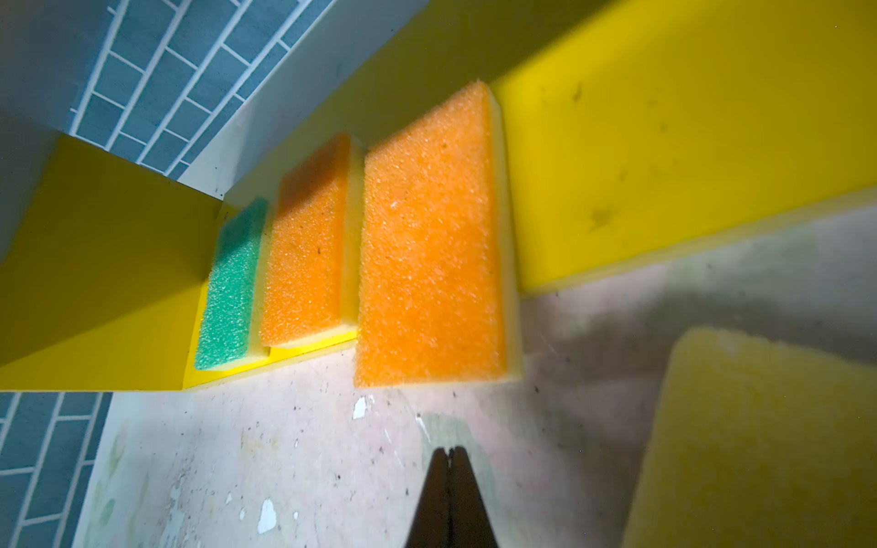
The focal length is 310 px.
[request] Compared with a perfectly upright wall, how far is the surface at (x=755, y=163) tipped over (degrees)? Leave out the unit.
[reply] 87
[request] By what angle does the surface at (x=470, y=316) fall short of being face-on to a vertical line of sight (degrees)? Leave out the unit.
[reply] 2
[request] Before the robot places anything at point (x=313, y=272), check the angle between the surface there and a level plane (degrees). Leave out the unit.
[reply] 1
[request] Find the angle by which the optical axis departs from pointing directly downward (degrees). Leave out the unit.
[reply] 40
